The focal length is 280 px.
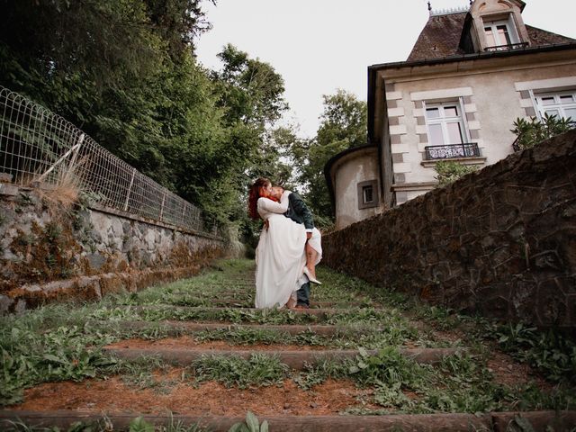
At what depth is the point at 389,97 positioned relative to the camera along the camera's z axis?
9836 millimetres

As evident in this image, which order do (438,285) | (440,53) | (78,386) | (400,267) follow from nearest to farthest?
(78,386)
(438,285)
(400,267)
(440,53)

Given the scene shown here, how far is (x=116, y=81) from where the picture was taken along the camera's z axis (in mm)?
5570

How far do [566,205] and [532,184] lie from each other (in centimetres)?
33

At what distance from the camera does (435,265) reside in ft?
11.7

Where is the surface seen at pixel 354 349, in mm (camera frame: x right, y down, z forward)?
(515, 1041, 2180)

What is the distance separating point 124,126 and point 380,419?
274 inches

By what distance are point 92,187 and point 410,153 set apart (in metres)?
8.82

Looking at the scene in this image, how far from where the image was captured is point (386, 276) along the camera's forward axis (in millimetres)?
4934

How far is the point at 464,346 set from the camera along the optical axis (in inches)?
87.3

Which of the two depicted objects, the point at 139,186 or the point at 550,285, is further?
the point at 139,186

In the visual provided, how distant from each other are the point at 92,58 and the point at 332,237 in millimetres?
8241

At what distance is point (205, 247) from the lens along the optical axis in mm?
10000

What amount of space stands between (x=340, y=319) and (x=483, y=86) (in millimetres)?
10558

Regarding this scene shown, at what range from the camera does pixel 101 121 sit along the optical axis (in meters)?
5.81

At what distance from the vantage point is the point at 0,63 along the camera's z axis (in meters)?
4.16

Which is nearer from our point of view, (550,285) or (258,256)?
(550,285)

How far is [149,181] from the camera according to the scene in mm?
6191

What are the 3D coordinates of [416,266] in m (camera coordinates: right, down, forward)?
(1.83, 0.73, 4.00)

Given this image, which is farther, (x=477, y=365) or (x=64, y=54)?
(x=64, y=54)

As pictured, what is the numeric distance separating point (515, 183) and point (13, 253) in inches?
193

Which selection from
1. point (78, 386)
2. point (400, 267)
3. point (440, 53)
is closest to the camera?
point (78, 386)

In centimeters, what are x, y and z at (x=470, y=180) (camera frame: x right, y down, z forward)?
(201, -39, 308)
